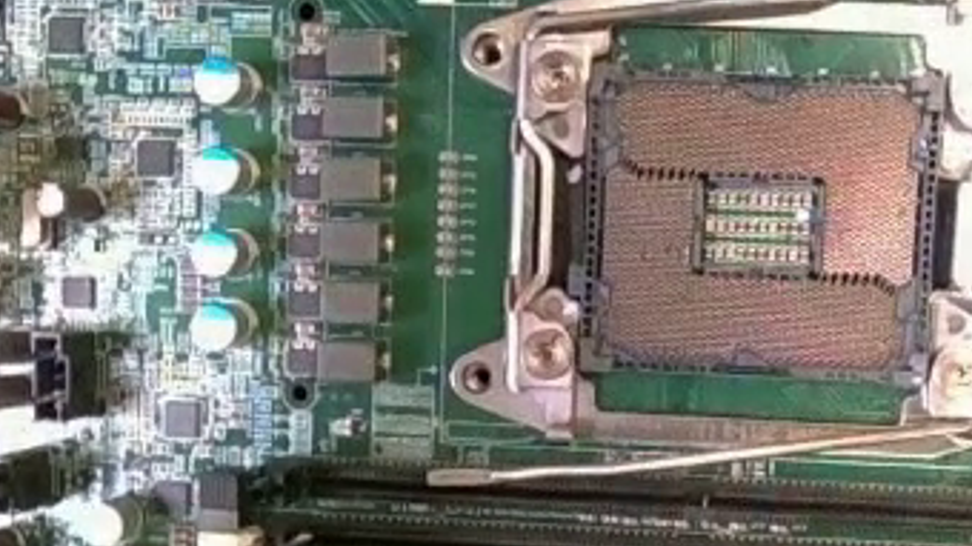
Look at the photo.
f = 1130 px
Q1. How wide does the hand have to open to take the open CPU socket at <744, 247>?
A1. Roughly 60 millimetres.

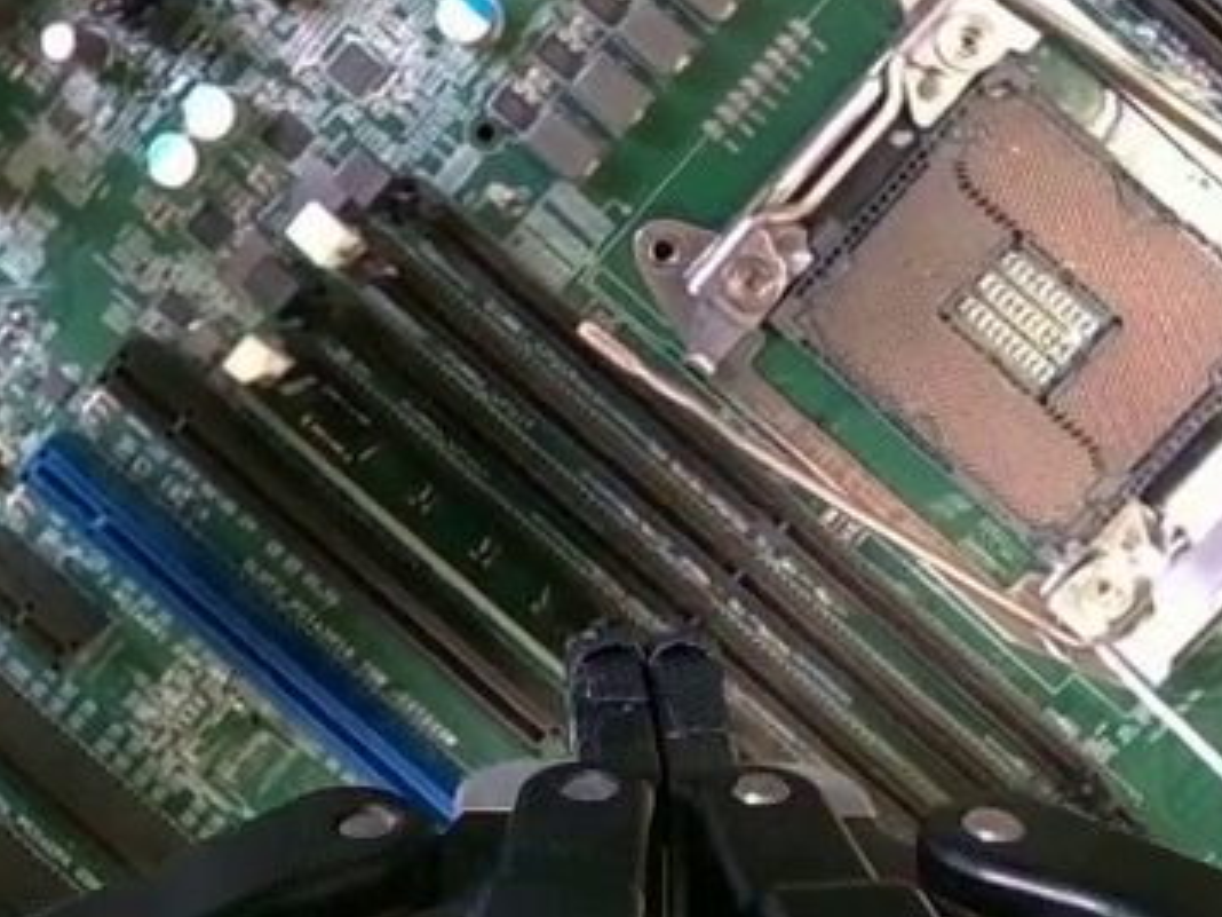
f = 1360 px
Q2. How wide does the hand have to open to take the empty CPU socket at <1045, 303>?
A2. Roughly 59 millimetres.

